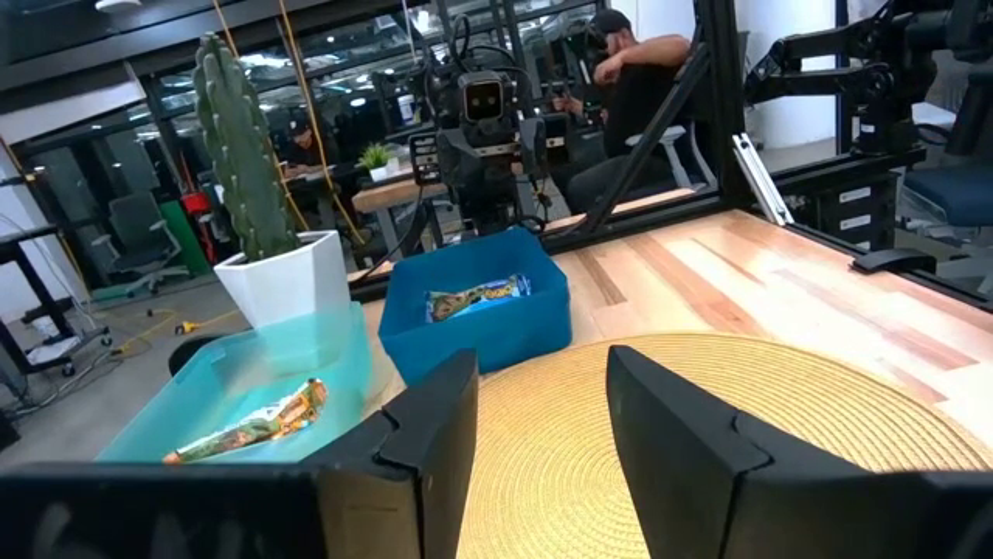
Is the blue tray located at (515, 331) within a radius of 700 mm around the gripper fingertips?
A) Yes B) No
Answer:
A)
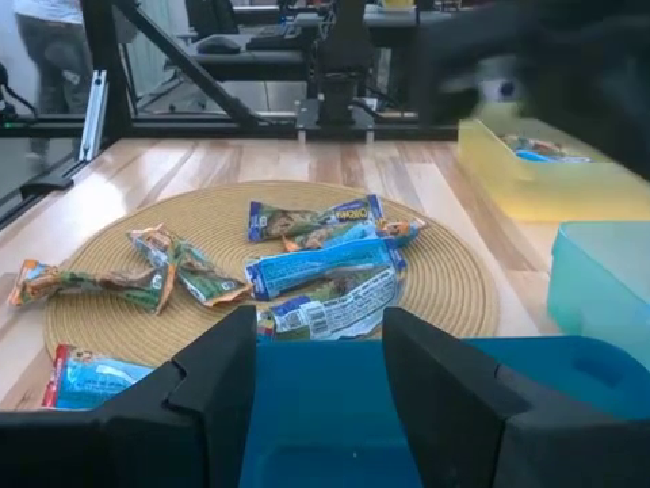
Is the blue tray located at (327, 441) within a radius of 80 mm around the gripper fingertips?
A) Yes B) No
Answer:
B)
